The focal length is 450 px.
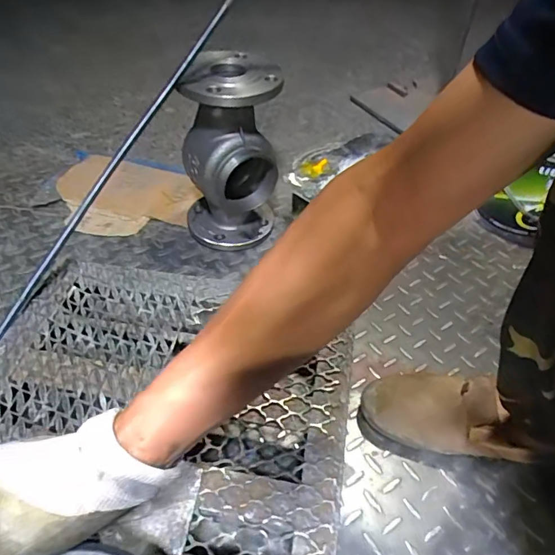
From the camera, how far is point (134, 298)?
577 mm

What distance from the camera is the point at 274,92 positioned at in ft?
2.03

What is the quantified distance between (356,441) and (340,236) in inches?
13.82

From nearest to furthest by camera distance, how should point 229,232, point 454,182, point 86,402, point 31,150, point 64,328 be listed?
point 454,182, point 86,402, point 64,328, point 229,232, point 31,150

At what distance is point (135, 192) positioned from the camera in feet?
2.93

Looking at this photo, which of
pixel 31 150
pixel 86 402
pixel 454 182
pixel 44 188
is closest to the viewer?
pixel 454 182

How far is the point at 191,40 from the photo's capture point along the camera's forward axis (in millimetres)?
1487

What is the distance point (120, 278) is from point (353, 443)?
0.37 metres

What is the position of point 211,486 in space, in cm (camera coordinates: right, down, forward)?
(-6.1, 19.4, 41.8)

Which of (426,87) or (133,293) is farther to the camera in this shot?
(426,87)

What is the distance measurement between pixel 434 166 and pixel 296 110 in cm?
100.0

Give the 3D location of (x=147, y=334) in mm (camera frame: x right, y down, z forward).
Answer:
(-155, 68, 536)

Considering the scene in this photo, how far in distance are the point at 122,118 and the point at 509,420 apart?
1.05m

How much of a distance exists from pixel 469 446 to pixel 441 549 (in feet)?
0.36

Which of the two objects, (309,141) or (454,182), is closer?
(454,182)

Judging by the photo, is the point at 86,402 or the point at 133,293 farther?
the point at 133,293

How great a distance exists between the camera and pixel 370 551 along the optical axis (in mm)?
463

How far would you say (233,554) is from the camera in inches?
15.11

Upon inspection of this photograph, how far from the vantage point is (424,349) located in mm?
644

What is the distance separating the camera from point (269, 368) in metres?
0.30

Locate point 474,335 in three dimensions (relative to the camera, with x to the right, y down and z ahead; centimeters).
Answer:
(29.0, 8.5, 66.1)

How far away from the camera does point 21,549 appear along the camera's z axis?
246 millimetres

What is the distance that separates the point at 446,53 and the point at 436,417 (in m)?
1.18
